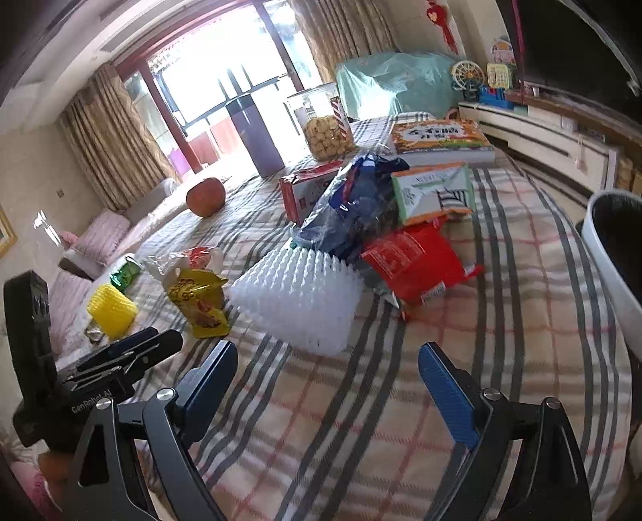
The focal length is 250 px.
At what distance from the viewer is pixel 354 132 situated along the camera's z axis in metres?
0.54

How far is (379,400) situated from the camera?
0.12 m

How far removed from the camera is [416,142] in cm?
30.4

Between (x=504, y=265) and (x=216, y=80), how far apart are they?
4.16 metres

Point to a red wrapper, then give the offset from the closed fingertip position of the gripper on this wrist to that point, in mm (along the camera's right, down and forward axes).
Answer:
[417,261], offset (49, -44, 1)

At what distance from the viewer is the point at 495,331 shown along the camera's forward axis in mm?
123

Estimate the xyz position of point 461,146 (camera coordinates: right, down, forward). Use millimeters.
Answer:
(179, -171, 259)

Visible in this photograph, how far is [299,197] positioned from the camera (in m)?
0.23

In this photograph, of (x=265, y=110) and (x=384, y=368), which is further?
(x=265, y=110)

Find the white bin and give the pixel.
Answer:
(605, 248)

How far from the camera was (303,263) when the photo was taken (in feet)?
0.50

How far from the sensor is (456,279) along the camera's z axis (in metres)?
0.13

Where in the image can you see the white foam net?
[304,296]

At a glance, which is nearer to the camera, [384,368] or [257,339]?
[384,368]

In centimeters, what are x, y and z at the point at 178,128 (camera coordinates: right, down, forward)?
(-152.0, -151.0, 187.0)

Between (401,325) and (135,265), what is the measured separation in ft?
1.74

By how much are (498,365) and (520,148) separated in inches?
61.65

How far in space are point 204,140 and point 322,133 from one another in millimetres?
3580

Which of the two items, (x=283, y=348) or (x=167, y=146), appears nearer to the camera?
(x=283, y=348)

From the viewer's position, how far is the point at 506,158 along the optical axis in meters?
0.25
